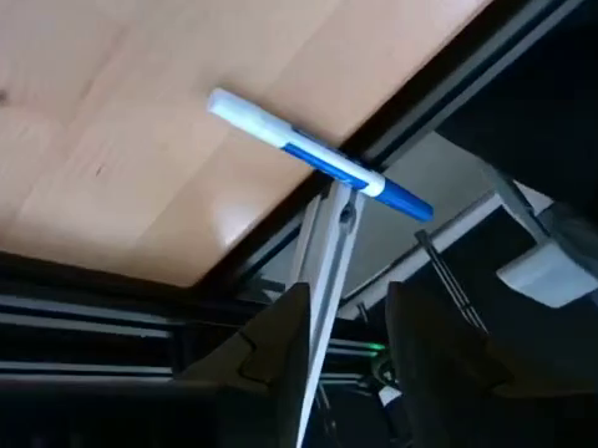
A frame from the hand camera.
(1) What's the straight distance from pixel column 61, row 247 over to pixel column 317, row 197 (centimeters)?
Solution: Looks like 11.7 cm.
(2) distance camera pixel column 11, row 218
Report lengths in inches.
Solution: I'd say 6.1 in.
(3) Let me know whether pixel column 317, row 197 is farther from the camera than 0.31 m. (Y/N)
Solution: N
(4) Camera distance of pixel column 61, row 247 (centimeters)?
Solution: It's about 17.5 cm away.
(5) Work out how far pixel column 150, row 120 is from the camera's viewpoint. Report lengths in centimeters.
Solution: I'd estimate 14.1 cm.
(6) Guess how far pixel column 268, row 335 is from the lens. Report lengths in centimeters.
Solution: The camera is 7.1 cm from pixel column 268, row 335.
